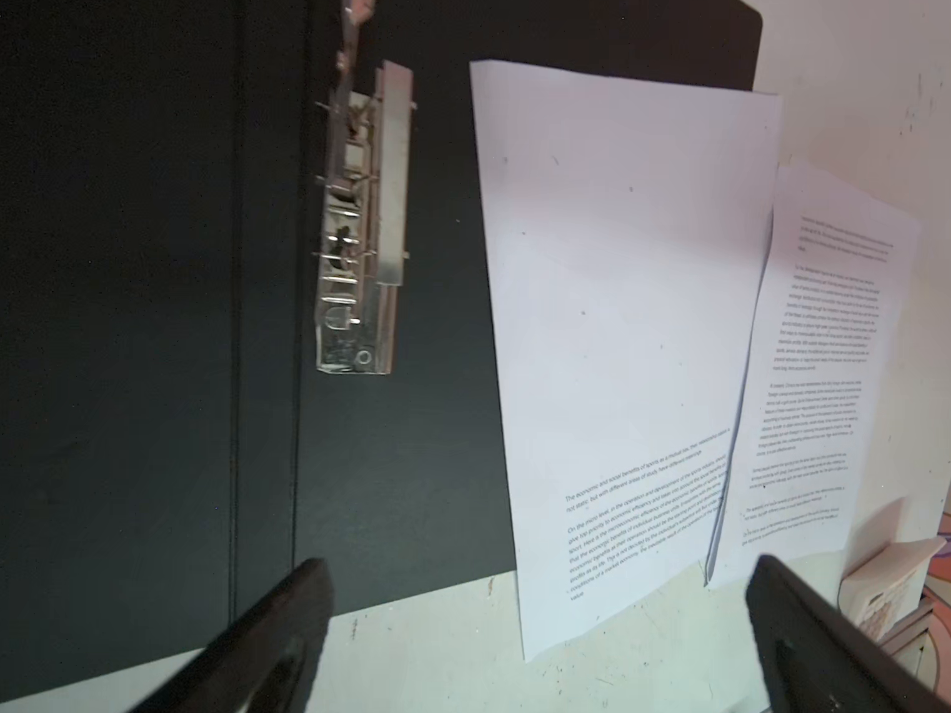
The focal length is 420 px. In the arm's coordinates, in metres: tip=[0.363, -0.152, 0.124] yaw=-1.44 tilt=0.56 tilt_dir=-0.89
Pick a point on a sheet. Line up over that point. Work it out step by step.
Sheet: at (627, 173)
Going straight down, the gripper lands at: (412, 428)
Gap right in the picture ≈ 0.118 m
Gap up in the picture ≈ 0.112 m
Picture right, in the arm's axes = (cos(yaw), sin(yaw)) = (cos(-1.44), sin(-1.44)) = (0.130, -0.991)
Picture up, in the arm's axes = (-sin(yaw), cos(yaw)) = (0.991, 0.130)
Move = gap right × picture right + gap up × picture up = 0.118 × (0.130, -0.991) + 0.112 × (0.991, 0.130) = (0.126, -0.102) m
New position = tip + move = (0.363, -0.152) + (0.126, -0.102) = (0.489, -0.254) m
Distance to move = √(0.126² + (-0.102)²) = 0.162 m
Already lined up (within 0.02 m)? 0.162 ≥ 0.02, so no
